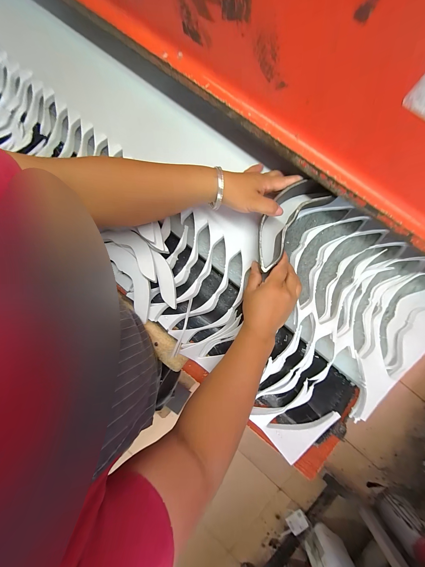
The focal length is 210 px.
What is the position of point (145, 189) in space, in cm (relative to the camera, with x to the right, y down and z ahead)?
(-9.7, -13.5, 29.9)

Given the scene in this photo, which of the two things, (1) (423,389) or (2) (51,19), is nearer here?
(2) (51,19)

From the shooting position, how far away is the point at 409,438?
1.262m

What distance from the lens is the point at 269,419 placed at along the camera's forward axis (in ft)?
1.223

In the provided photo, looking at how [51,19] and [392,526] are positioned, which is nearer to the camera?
[51,19]

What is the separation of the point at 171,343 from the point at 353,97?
1.441 ft

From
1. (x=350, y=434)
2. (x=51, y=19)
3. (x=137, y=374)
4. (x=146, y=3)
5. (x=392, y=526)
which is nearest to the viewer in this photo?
(x=137, y=374)

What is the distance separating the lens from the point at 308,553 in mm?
1141

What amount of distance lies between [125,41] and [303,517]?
7.033 feet

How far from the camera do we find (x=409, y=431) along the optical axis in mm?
1264

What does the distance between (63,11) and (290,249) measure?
66.1 cm

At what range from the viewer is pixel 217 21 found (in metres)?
0.261

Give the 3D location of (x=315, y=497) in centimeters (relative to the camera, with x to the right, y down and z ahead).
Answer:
(62.5, 129.7, 126.0)

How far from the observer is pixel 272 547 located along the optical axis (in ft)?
4.167

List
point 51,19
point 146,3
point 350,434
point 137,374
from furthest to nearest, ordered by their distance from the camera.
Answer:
point 350,434 → point 51,19 → point 146,3 → point 137,374

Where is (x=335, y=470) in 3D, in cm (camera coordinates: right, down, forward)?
(79.2, 120.1, 133.7)

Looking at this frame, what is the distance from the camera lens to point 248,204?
0.328 metres

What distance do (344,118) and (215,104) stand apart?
0.662 feet

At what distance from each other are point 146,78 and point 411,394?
1.969 m

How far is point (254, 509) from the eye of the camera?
1354 millimetres

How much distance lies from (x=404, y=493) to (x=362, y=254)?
1.759 metres

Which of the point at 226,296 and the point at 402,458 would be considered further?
the point at 402,458

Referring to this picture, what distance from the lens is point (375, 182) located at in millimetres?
322
